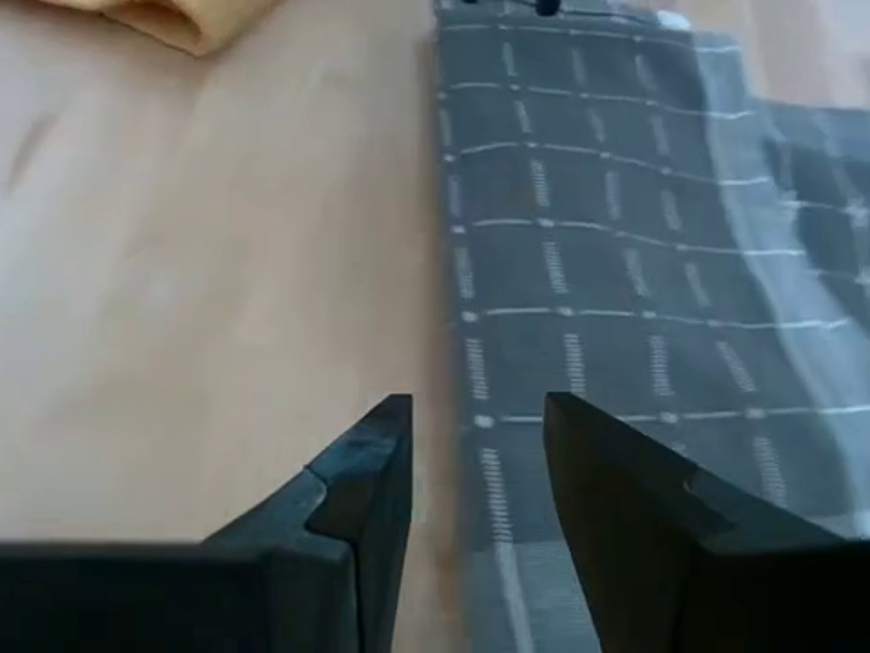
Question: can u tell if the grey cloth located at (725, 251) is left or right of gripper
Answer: right

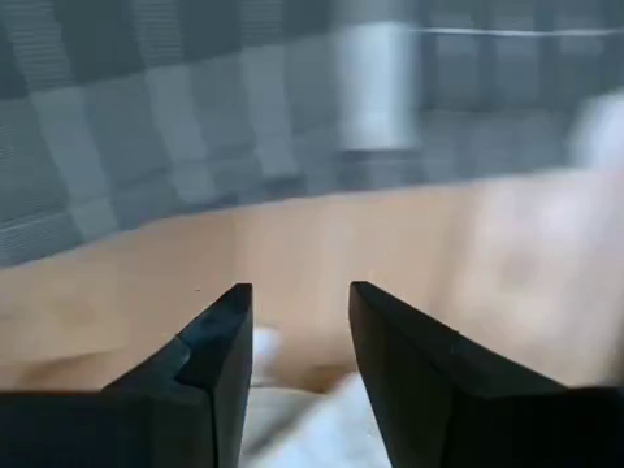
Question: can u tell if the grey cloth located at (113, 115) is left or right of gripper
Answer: left

